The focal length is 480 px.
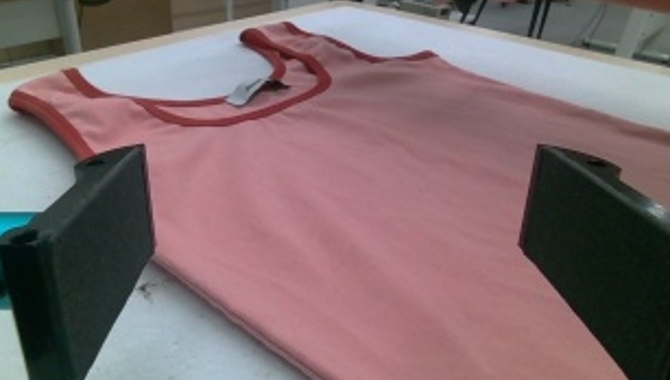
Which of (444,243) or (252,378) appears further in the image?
(444,243)

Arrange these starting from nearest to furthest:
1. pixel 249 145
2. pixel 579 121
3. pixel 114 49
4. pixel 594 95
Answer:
pixel 249 145
pixel 579 121
pixel 594 95
pixel 114 49

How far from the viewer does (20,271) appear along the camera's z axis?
0.062 metres

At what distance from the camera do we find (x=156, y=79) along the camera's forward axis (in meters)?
0.351

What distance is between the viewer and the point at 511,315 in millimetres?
185

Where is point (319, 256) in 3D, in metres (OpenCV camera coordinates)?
(-0.007, 0.028, 0.201)

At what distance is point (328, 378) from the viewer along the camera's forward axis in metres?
0.153

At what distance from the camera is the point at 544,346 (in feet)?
0.573

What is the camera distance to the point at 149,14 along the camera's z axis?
2157 millimetres

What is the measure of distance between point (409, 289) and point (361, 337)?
32 millimetres

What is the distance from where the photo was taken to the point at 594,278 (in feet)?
0.295

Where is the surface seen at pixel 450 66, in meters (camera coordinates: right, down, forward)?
(0.103, -0.112, 0.432)

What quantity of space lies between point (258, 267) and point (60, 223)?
128mm

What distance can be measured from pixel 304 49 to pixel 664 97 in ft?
1.017

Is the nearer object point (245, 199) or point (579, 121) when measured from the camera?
point (245, 199)

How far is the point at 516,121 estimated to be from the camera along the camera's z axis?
341 millimetres

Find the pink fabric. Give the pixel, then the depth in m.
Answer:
(356,188), 0.249 m
